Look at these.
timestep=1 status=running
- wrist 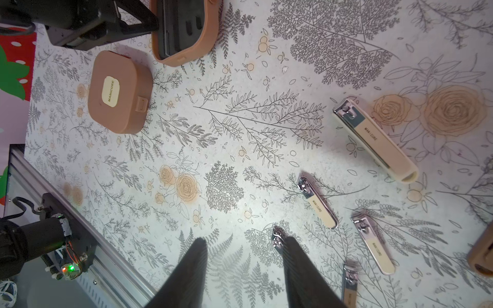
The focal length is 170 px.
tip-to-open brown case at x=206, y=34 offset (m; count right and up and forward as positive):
(-0.04, +0.11, +0.17)
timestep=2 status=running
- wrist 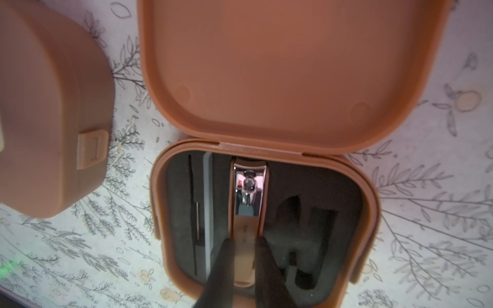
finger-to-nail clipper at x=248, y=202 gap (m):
0.03
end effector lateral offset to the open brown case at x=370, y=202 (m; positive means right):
+0.05
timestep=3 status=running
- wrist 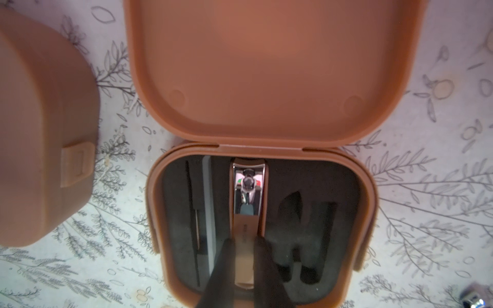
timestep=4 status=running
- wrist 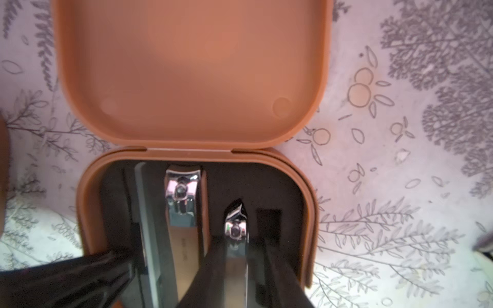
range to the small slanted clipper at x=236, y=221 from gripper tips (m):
0.02
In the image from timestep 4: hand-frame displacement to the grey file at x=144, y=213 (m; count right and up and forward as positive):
(-0.05, +0.02, +0.01)
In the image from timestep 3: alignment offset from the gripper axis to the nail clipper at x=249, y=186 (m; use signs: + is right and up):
(+0.00, +0.04)
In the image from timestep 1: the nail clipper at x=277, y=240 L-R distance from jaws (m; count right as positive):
+0.04
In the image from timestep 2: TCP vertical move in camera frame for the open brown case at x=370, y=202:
up
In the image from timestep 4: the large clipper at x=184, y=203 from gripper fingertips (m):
0.04
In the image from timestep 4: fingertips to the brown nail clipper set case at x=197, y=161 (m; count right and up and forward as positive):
(-0.02, +0.05, +0.01)
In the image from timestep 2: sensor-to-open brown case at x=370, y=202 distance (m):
0.07
